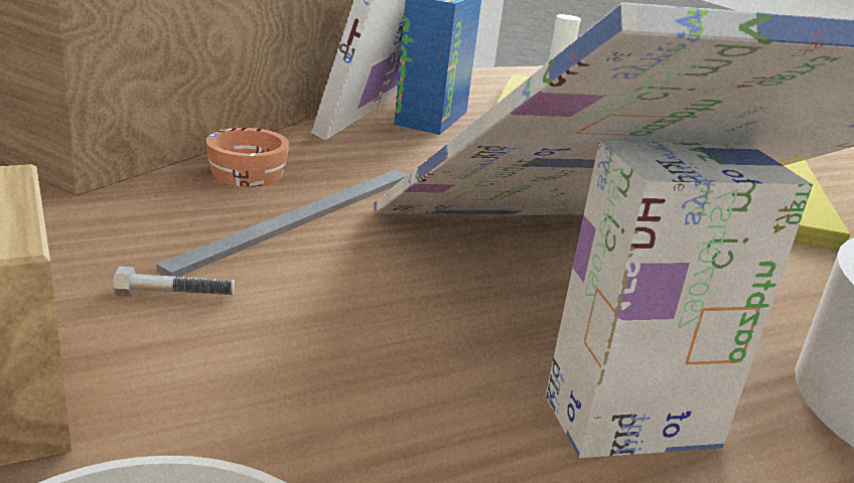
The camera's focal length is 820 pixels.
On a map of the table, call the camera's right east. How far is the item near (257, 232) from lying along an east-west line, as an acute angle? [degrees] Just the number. 54
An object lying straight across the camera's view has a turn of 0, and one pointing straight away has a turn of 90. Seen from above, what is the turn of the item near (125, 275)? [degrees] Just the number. 4
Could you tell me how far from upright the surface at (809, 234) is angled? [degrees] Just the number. 0
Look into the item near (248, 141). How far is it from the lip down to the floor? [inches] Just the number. 0.6
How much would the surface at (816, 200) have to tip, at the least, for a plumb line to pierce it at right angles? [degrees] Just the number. 0
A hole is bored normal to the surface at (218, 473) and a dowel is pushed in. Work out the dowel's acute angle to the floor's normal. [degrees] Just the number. 87
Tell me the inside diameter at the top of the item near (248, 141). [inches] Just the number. 1.3
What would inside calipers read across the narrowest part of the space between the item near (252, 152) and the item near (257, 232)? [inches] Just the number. 1.3
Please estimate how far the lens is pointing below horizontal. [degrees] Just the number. 26
